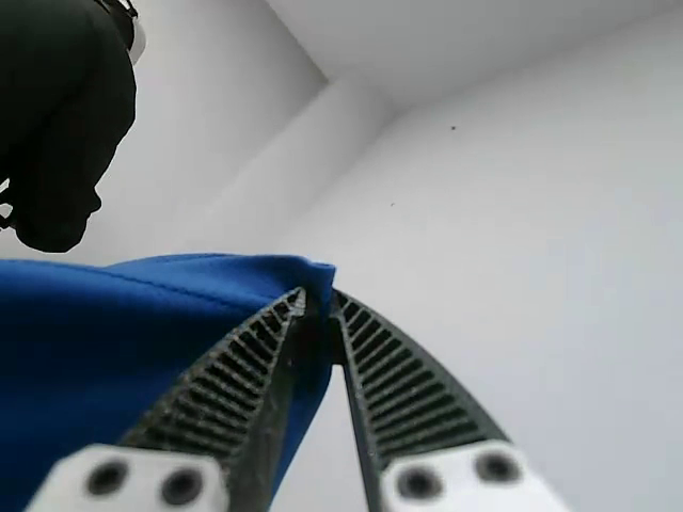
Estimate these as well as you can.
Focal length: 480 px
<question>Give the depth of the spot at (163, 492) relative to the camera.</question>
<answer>7.3 cm</answer>
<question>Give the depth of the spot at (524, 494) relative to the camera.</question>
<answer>7.1 cm</answer>
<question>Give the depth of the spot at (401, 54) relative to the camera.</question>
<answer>111.6 cm</answer>
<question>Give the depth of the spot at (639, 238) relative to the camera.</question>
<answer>43.1 cm</answer>
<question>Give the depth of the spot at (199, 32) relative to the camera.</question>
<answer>129.4 cm</answer>
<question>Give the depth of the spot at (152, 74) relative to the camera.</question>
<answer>126.0 cm</answer>
